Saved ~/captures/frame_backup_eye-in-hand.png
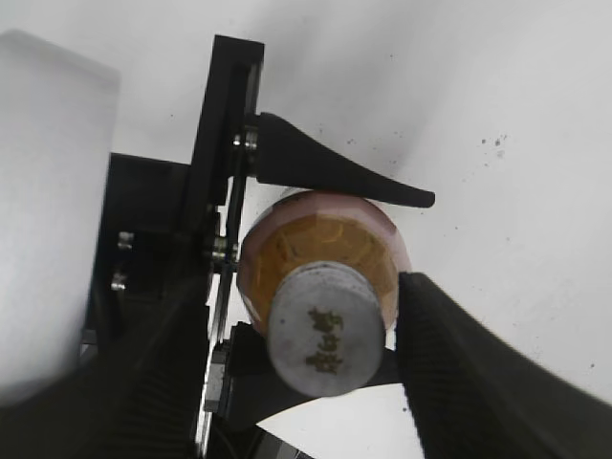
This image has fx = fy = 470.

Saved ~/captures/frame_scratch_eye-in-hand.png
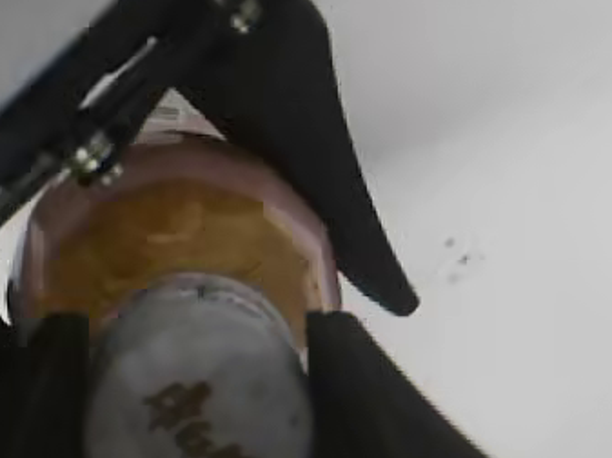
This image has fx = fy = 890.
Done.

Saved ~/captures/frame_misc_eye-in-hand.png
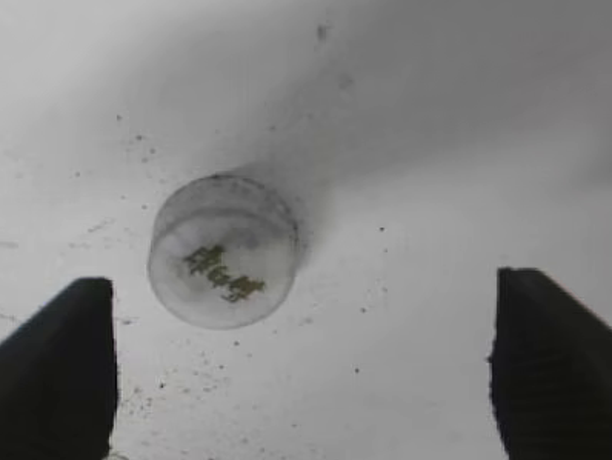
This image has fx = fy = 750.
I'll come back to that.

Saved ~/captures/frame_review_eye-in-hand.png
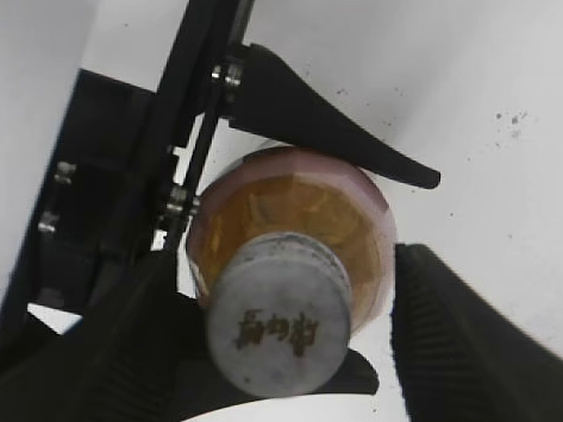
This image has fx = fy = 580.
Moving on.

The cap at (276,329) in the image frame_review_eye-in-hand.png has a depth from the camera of 0.122 m.
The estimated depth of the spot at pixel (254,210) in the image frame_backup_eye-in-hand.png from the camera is 0.326 m.
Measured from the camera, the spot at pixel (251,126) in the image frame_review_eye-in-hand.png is 0.175 m away.
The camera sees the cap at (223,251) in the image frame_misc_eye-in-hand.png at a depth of 0.143 m.
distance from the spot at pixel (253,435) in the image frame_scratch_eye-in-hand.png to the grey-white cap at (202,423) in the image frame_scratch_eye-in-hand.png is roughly 0.007 m
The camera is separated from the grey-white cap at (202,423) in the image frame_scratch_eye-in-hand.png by 0.107 m.
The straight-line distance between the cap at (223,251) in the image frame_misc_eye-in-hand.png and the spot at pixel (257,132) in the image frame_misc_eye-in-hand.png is 0.023 m.
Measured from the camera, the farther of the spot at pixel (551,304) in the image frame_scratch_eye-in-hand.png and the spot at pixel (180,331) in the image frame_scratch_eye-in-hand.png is the spot at pixel (551,304) in the image frame_scratch_eye-in-hand.png.
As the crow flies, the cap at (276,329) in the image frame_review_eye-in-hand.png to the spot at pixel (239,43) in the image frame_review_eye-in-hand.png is 0.091 m.
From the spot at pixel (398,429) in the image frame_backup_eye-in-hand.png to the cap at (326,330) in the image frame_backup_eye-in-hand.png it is 0.272 m.
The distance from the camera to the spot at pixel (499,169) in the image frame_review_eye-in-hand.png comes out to 0.333 m.
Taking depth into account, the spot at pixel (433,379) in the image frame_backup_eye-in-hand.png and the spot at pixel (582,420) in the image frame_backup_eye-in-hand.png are 0.032 m apart.
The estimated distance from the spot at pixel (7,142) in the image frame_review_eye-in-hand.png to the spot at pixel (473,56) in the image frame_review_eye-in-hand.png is 0.283 m.
